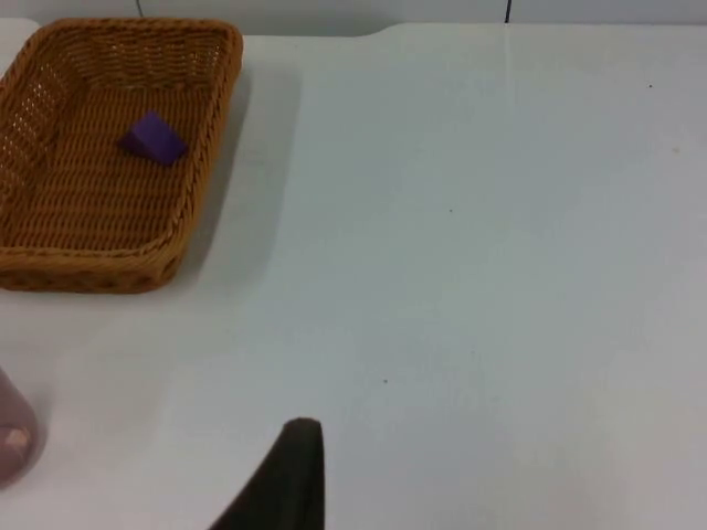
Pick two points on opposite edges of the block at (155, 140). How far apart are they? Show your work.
Real size ~ 3.4 cm
Edge pixels: (141, 156), (169, 127)
Size in the image = sqrt((169 - 141)**2 + (156 - 127)**2) = 40 px
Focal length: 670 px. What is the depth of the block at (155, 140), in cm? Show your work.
Depth = focal length * real size / size in the image = 670 * 3.4 / 40 = 57.0 cm
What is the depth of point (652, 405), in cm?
42.3
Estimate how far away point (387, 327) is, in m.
0.470
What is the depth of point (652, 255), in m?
0.502
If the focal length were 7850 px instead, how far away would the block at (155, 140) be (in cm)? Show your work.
Depth = focal length * real size / size in the image = 7850 * 3.4 / 40 = 667.2 cm
